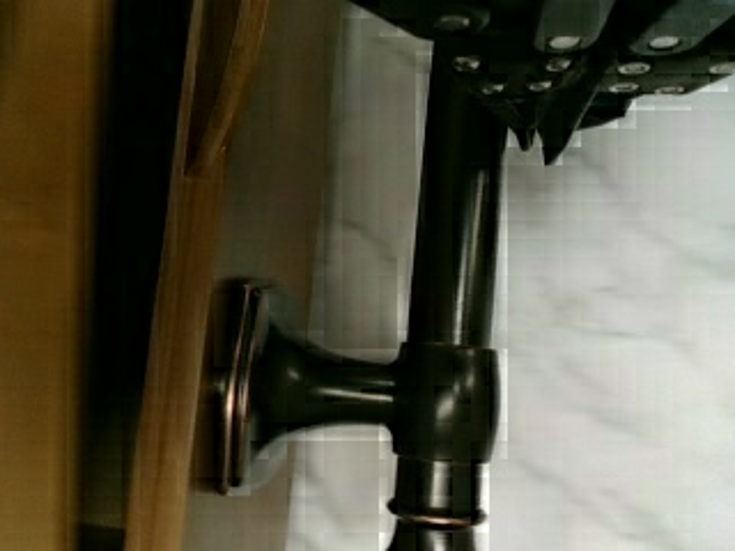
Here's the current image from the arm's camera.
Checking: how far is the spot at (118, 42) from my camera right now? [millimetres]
158 millimetres

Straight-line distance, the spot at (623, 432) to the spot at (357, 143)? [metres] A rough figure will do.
0.14 metres

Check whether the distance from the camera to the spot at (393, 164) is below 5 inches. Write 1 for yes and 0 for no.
0

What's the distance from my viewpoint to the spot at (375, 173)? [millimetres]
269 millimetres

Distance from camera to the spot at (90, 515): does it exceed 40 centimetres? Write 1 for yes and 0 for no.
0

